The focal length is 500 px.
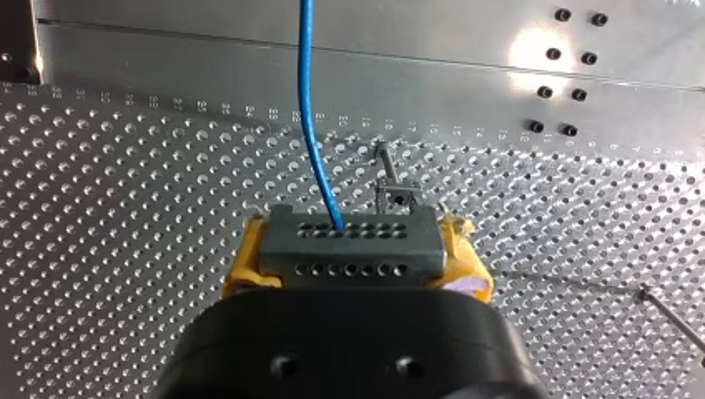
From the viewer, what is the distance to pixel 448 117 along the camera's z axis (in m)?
0.429

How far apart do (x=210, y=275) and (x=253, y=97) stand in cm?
17.9

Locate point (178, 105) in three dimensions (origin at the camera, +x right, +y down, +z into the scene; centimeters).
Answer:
(-14.5, -8.4, 42.2)

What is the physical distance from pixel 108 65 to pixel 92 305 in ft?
0.770

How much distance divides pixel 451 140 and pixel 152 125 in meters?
0.259

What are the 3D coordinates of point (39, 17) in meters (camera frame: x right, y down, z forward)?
(-0.247, -0.149, 0.394)

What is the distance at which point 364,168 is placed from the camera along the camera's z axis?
445 mm

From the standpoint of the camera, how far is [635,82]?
42.1 centimetres

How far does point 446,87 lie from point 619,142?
0.163 metres

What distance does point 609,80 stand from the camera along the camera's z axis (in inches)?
16.57

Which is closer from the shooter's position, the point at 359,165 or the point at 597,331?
the point at 359,165

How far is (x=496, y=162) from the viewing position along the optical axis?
44.9 centimetres

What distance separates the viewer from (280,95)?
1.378 ft

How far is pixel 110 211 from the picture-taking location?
456mm

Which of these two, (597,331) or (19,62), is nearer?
(19,62)

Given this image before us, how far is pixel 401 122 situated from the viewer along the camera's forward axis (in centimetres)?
43.0
